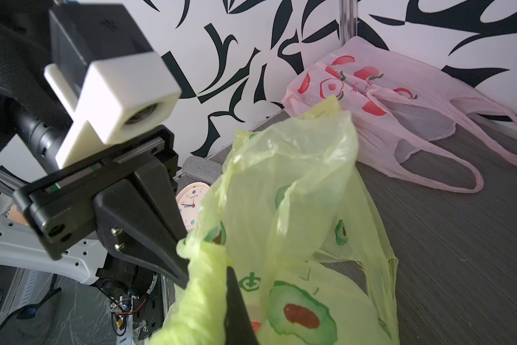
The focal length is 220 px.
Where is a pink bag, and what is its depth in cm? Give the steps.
Position in the image: (407, 103)
Opposite edges: (386, 174), (438, 70)
Size in pixels = √((438 - 386)² + (174 - 70)²) = 116 px
Actual size ≈ 24.1 cm
Distance = focal length · actual size / size in pixels = 220 · 24.1 / 116 = 45.7 cm
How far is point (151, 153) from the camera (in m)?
0.17
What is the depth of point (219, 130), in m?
0.72
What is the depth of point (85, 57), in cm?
8.0
